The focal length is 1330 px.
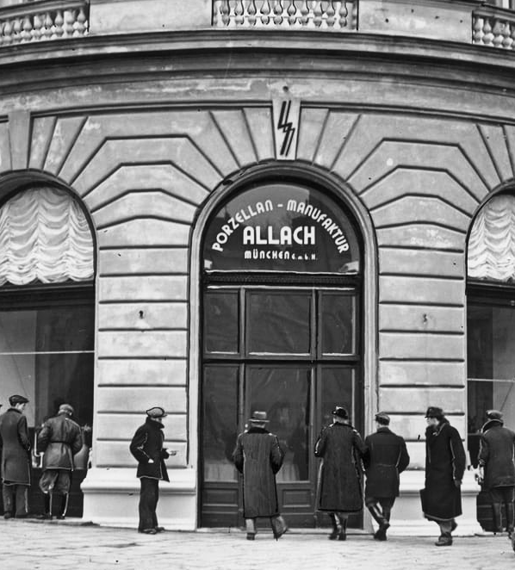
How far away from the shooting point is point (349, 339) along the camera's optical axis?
1959 cm

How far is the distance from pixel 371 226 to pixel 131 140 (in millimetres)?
3755

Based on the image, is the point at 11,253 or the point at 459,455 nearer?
the point at 459,455

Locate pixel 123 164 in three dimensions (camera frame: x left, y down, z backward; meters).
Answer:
(1.97, -1.77, -19.63)

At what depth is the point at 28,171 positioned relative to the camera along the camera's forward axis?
2021 centimetres

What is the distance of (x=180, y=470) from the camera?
1886 centimetres

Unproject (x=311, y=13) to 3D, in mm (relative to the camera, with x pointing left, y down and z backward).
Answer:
(-791, -3995, -19541)

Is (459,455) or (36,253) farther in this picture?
(36,253)

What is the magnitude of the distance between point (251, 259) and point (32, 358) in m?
3.99

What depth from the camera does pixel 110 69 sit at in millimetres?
19670

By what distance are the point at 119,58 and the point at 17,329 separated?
4.64 meters

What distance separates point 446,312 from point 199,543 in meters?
5.26

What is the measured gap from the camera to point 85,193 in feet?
65.0

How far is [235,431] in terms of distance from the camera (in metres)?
19.2

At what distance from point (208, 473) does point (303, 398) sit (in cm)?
176

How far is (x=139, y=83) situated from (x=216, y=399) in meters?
4.79

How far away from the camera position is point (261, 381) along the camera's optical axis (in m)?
19.4

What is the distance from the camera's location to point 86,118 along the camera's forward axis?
19.9m

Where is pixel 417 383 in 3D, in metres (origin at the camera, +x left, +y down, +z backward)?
(-2.31, 1.43, -19.26)

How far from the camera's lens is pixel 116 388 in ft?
63.2
